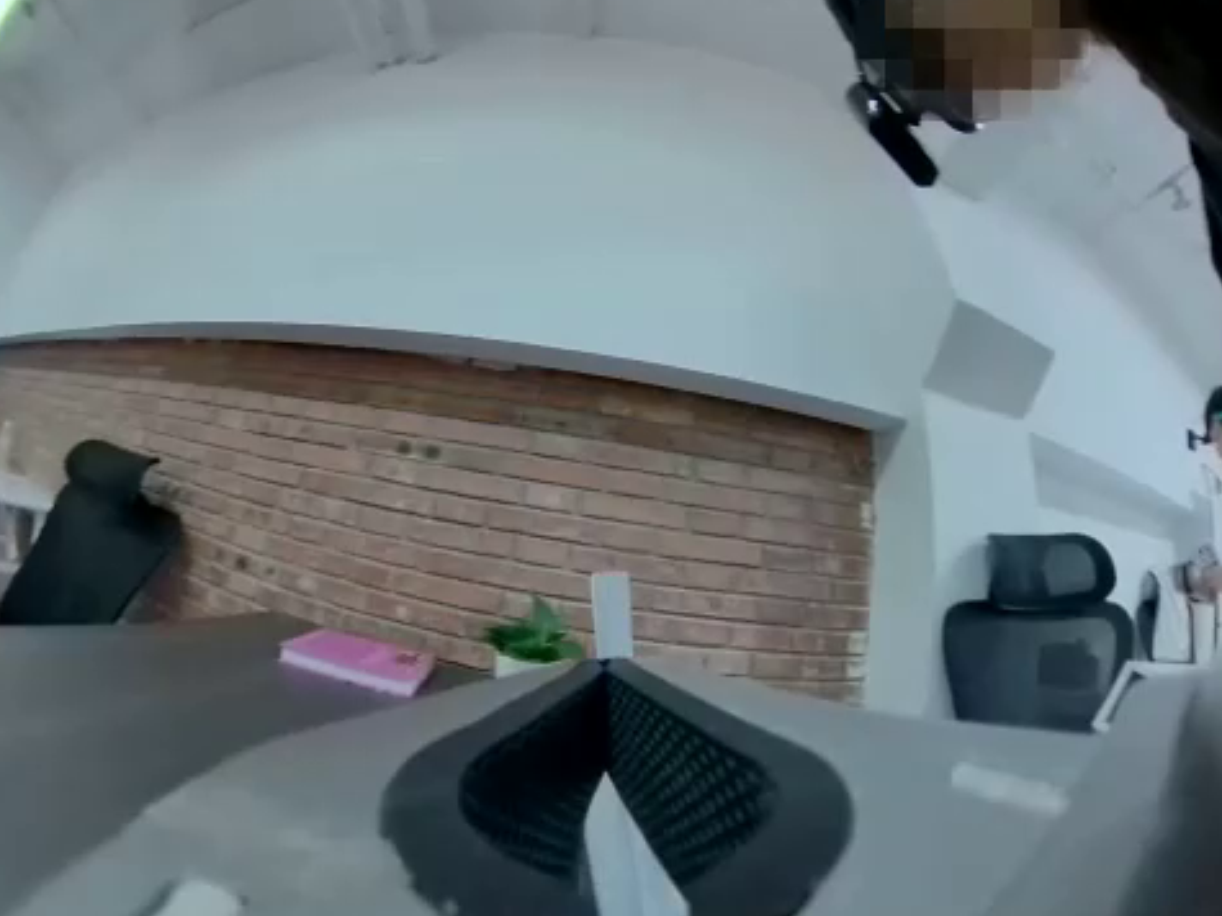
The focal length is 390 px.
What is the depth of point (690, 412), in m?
0.887
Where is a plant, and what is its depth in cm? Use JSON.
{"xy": [538, 639], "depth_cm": 57.8}
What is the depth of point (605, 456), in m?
0.856
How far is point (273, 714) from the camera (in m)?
0.347
